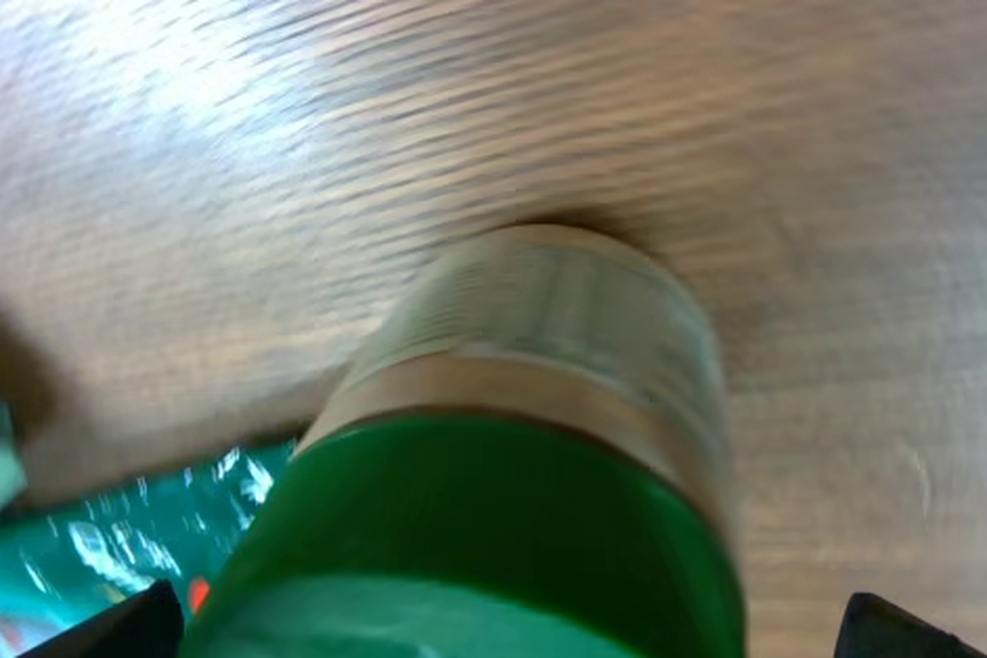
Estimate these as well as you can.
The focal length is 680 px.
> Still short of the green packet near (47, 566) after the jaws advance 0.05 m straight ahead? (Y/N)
Y
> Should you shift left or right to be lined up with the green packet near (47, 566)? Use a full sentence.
The lateral correction needed for the green packet near (47, 566) is to the left.
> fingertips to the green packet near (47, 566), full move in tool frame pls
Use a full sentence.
The fingertips will meet the green packet near (47, 566) after a gripper-frame move of 0.145 m to the left, 0.071 m down and 0.094 m forward.
